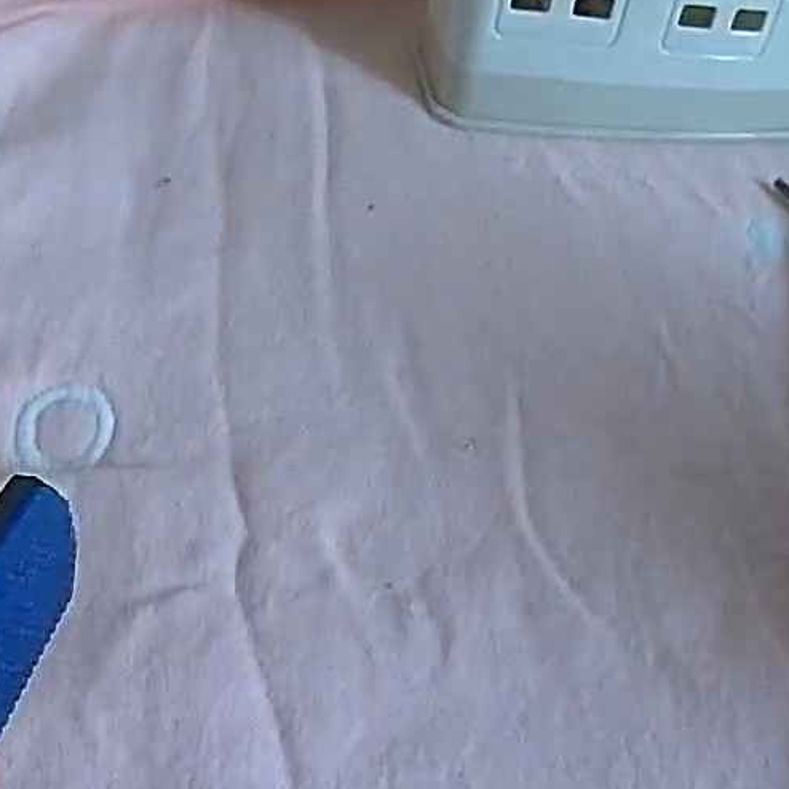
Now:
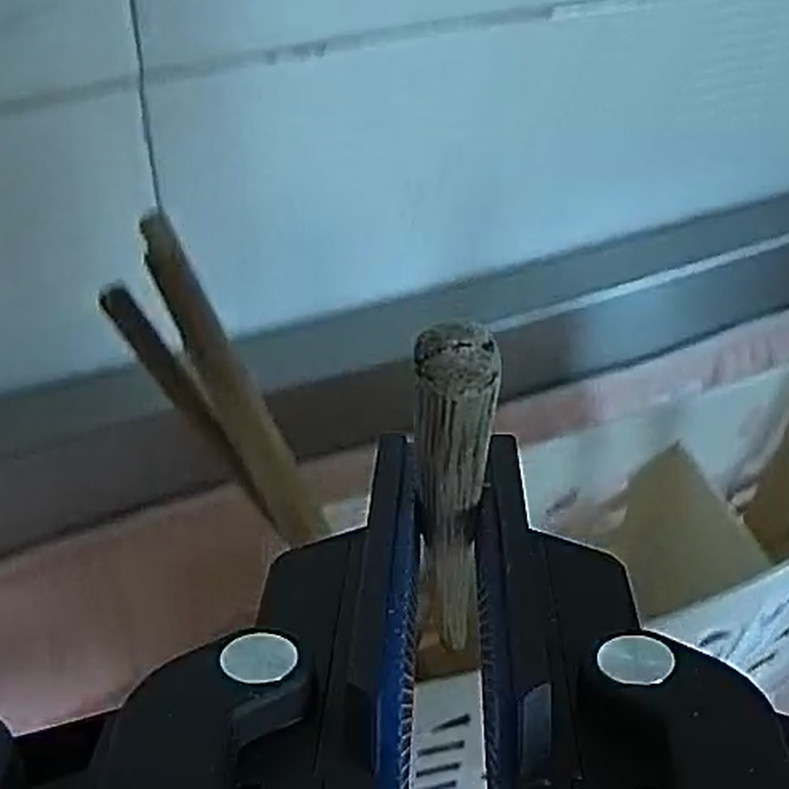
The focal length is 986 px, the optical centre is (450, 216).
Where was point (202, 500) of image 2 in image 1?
out of view
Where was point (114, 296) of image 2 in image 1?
out of view
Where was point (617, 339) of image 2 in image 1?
out of view
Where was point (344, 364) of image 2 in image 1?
out of view
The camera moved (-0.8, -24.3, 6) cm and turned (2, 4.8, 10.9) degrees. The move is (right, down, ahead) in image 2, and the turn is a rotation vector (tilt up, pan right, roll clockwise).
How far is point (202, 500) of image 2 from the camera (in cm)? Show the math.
Same point in image 1: out of view, so can't triangulate
Estimated depth ≈ 33.7 cm
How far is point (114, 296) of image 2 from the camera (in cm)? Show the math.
Same point in image 1: out of view, so can't triangulate
Estimated depth ≈ 20.2 cm
